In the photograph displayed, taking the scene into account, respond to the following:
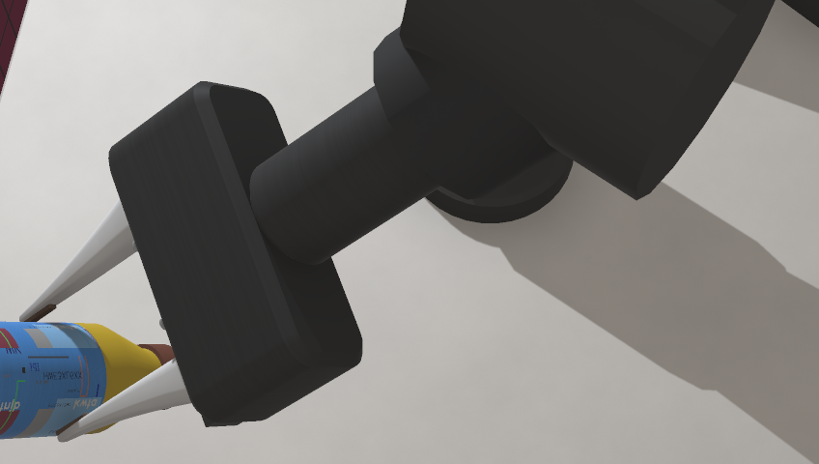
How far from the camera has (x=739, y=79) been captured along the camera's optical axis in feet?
4.06

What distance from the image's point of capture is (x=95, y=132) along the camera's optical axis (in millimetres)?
1217

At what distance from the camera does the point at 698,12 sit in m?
0.56

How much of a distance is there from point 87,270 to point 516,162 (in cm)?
20.8

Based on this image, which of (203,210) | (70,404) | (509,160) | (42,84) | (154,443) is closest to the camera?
(509,160)

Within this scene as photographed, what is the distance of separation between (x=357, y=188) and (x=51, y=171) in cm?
60.7

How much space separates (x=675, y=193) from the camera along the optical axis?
47.31 inches

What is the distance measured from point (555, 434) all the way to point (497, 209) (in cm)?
15.1

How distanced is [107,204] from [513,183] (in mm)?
272

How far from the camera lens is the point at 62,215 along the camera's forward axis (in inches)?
46.93

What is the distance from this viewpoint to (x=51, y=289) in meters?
0.74

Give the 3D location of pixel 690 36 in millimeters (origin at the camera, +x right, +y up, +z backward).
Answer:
(88, 61, -559)

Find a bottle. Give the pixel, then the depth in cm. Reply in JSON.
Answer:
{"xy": [65, 373], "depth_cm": 73.1}

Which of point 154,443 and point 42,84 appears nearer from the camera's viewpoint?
point 154,443

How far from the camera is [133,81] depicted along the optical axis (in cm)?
123.3

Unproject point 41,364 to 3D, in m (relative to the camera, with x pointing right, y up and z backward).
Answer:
(-0.149, -0.054, -0.721)

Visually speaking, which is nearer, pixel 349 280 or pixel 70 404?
pixel 70 404

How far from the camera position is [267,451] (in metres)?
1.13
